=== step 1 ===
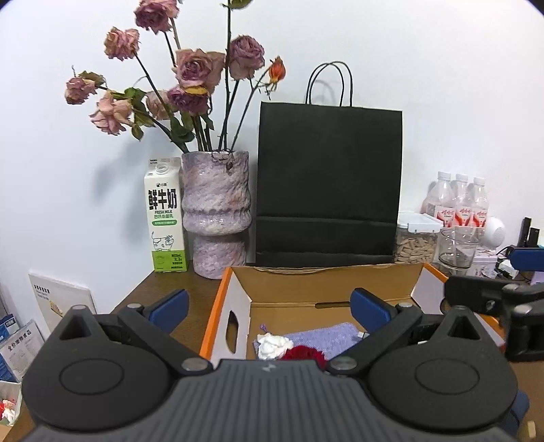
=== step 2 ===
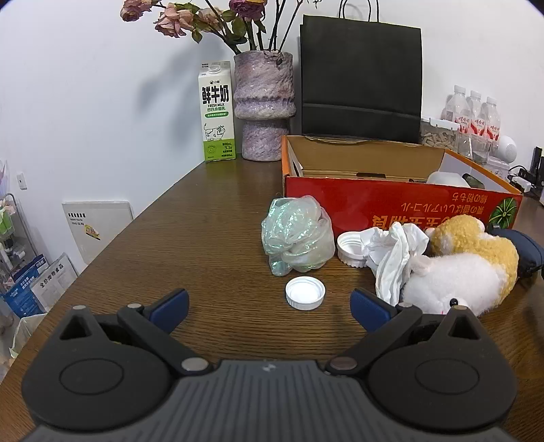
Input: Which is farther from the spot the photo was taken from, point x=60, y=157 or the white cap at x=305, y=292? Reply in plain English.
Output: From the camera's viewpoint, the farther of point x=60, y=157 and the white cap at x=305, y=292 is point x=60, y=157.
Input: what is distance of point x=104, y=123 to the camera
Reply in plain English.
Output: The distance between the lens and point x=104, y=123 is 654 mm.
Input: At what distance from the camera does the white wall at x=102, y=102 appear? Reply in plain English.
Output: The distance between the camera and the white wall at x=102, y=102 comes out to 619 mm.
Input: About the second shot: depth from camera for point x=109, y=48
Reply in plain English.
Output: Judging by eye, point x=109, y=48 is 525 mm from the camera.
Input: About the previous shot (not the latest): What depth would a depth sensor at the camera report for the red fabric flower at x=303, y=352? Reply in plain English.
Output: The camera sees the red fabric flower at x=303, y=352 at a depth of 248 mm.
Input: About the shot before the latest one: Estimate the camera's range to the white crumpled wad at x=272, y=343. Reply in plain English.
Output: The white crumpled wad at x=272, y=343 has a depth from the camera of 269 mm.
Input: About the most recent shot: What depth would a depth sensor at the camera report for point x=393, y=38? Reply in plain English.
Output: The camera depth at point x=393, y=38 is 367 mm.
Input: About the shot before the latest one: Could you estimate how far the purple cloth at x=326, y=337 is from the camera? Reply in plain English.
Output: In camera coordinates, the purple cloth at x=326, y=337 has a depth of 310 mm.
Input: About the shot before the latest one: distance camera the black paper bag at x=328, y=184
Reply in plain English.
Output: The black paper bag at x=328, y=184 lies at roughly 427 mm from the camera.
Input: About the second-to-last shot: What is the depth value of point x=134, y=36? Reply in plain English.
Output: Point x=134, y=36 lies at roughly 291 mm from the camera.
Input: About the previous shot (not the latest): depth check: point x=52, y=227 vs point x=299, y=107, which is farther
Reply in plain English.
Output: Measured from the camera, the farther of point x=52, y=227 and point x=299, y=107 is point x=52, y=227.
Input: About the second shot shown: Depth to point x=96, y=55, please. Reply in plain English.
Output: The range from the camera to point x=96, y=55 is 535 mm.
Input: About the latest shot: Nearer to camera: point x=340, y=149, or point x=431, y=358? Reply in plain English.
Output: When point x=340, y=149 and point x=431, y=358 are compared by distance to the camera, the closer is point x=431, y=358.
